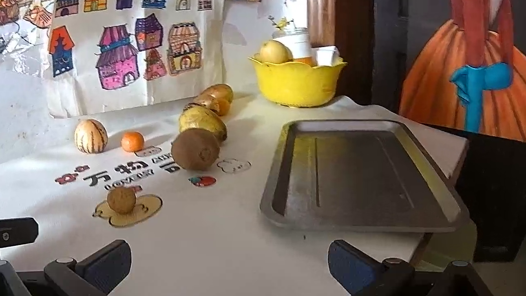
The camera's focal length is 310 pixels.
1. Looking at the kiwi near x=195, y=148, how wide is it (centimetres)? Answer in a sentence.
Measured across, the kiwi near x=195, y=148 comes to 5.6 centimetres.
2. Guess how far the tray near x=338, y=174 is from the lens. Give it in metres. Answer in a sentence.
In this image, the depth of the tray near x=338, y=174 is roughly 0.344 metres.
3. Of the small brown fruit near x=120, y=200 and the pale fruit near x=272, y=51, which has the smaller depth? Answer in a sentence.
From the camera's viewpoint, the closer of the small brown fruit near x=120, y=200 and the pale fruit near x=272, y=51 is the small brown fruit.
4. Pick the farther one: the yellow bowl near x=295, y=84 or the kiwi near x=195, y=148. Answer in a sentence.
Of the yellow bowl near x=295, y=84 and the kiwi near x=195, y=148, the more distant from the viewpoint is the yellow bowl.
